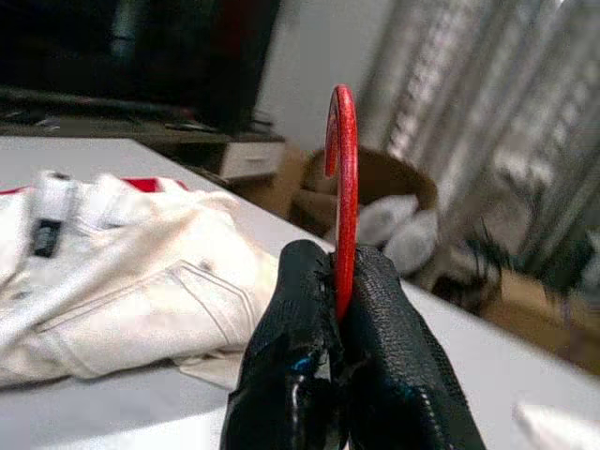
pixel (559, 424) z-depth: 47.2 centimeters
farthest of pixel (123, 304) and pixel (526, 401): Pixel (526, 401)
pixel (343, 215) z distance from camera: 7.3 centimeters
pixel (109, 333)/pixel (82, 230) closer to camera: Pixel (109, 333)
pixel (132, 271) camera distance: 33.5 centimeters
pixel (123, 304) to pixel (82, 230) straight line: 10.5 centimeters
real distance pixel (132, 271) to pixel (109, 333): 5.5 centimeters
